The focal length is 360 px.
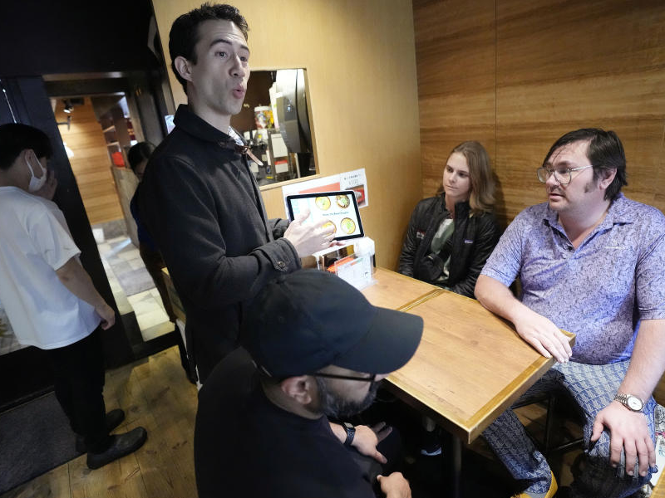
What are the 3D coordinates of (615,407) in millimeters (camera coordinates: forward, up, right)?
(1174, -520, 931)

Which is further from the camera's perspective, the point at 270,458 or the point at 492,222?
the point at 492,222

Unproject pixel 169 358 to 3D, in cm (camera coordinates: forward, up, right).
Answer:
(280, -86, -128)

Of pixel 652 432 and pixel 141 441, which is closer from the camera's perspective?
pixel 652 432

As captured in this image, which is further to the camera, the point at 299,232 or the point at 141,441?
the point at 141,441

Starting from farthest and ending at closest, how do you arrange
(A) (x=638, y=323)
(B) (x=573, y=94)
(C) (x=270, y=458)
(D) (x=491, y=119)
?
(D) (x=491, y=119) → (B) (x=573, y=94) → (A) (x=638, y=323) → (C) (x=270, y=458)

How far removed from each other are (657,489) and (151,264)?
9.40 ft

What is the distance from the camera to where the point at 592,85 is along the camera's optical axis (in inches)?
67.7

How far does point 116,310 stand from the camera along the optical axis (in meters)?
2.66

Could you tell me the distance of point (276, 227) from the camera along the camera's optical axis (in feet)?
4.90

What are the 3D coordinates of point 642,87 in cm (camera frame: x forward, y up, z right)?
(158, 73, 139)

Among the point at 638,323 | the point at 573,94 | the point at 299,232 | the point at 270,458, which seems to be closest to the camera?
the point at 270,458

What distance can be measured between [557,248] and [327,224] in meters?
0.98

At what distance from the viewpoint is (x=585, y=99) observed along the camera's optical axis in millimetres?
1751

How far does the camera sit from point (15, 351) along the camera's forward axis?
2392 mm

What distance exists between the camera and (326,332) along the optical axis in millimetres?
683

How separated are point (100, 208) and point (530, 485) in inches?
289

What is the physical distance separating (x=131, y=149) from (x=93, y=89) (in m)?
1.33

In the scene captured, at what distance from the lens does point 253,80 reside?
6.26 feet

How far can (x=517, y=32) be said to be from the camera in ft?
6.25

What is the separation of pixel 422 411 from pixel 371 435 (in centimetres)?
32

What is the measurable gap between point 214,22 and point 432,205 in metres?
1.65

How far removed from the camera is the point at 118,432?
2.14 m
